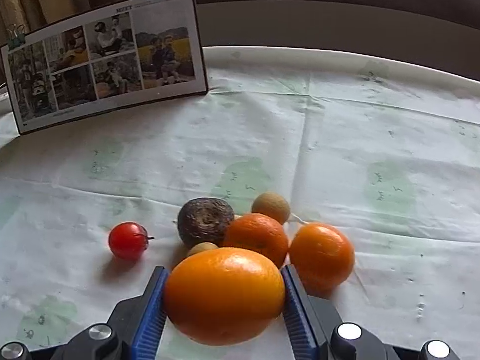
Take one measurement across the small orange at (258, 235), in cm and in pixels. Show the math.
Actual size ≈ 3.7 cm
Edges: (230, 224), (288, 248)
Size in pixels = √((288 − 230)² + (248 − 224)²) = 63 px
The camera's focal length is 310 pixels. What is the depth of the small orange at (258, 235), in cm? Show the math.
Distance = focal length × actual size ÷ size in pixels = 310 × 3.7 ÷ 63 = 18.2 cm
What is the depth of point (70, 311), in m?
0.18
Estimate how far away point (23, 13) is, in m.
0.59
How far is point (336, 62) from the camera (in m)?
0.38
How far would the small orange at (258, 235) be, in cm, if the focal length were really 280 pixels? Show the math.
Distance = focal length × actual size ÷ size in pixels = 280 × 3.7 ÷ 63 = 16.4 cm
